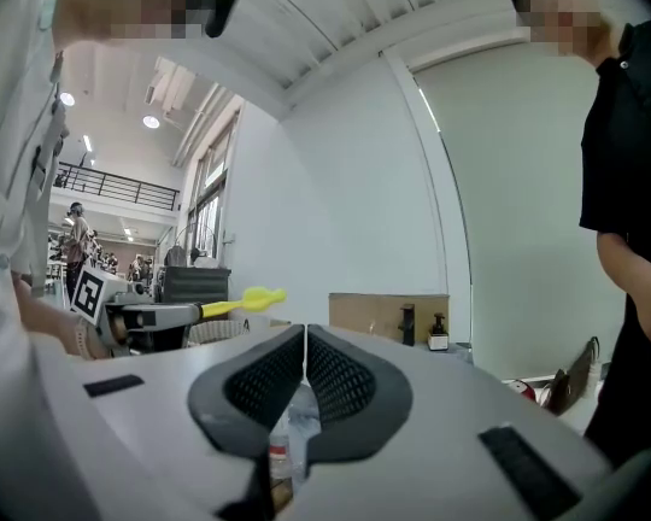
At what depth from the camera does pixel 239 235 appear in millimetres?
1800

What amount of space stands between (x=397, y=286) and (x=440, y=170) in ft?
1.953

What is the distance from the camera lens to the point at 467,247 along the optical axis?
67.6 centimetres

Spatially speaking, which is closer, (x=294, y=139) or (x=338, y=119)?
(x=338, y=119)

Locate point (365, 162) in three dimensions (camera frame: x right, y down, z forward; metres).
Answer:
(0.253, -0.584, 0.990)

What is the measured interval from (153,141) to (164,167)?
2.968ft

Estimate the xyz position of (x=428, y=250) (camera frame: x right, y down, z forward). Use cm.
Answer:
(48.0, -3.9, 79.6)

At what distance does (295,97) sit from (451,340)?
7.109 ft

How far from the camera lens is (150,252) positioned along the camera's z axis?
441.6 centimetres

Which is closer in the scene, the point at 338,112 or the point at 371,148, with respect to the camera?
the point at 371,148

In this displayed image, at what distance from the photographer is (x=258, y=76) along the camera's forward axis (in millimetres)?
1107

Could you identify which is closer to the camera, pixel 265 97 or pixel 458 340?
pixel 458 340

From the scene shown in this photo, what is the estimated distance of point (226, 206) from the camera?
2.091m

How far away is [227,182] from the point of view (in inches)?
85.23

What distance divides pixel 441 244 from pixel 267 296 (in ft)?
2.644

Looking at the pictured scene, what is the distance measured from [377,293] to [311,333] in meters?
0.878

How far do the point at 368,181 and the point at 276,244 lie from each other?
0.841 metres

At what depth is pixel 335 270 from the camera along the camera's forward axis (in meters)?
1.083

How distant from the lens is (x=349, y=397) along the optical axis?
0.235ft

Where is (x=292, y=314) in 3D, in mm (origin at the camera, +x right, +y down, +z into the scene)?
(-231, 386, 1270)

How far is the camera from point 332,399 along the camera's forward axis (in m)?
0.081

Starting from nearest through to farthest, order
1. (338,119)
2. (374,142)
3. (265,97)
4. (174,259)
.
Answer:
(374,142), (338,119), (265,97), (174,259)

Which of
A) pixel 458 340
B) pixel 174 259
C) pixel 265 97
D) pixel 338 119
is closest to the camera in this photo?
pixel 458 340
